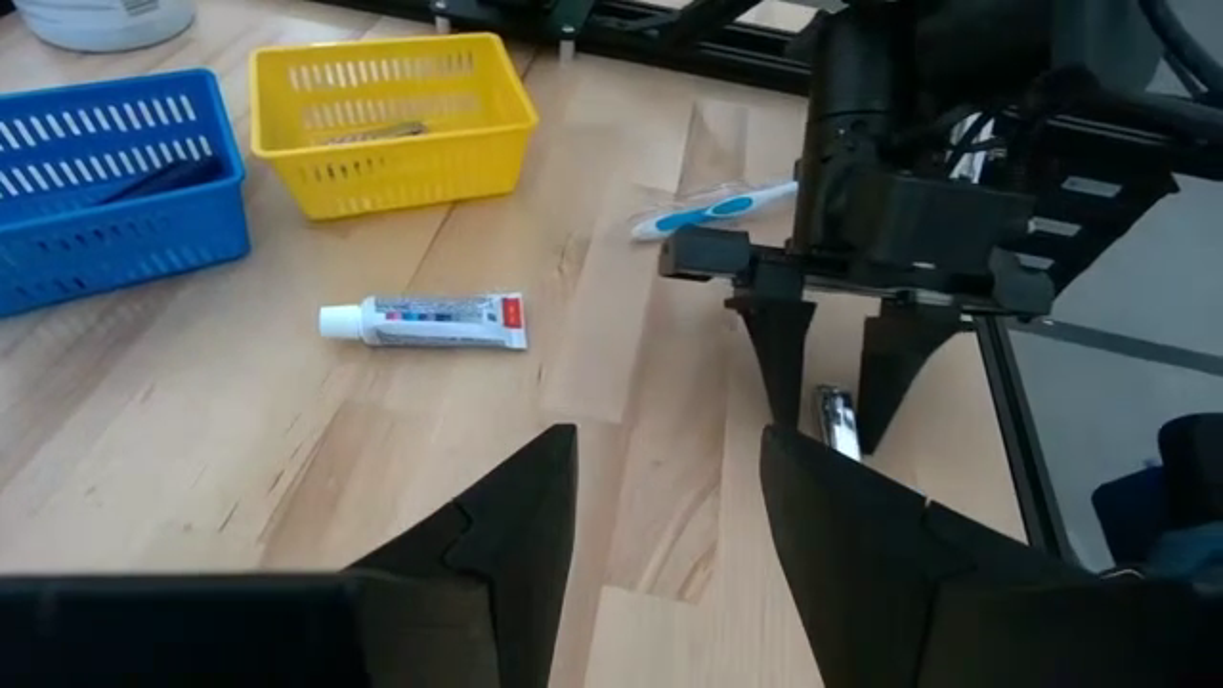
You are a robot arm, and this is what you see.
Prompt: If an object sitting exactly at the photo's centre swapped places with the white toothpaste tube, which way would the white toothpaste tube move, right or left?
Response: right

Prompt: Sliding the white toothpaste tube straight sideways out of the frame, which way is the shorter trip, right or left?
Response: left

